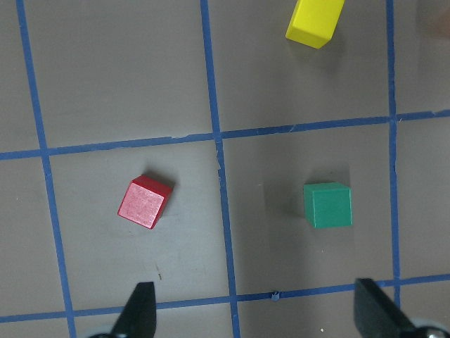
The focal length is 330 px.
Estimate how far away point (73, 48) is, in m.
0.431
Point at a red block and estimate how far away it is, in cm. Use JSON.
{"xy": [145, 203], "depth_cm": 40.8}
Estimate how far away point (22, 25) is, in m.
0.426
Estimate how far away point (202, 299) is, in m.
0.478
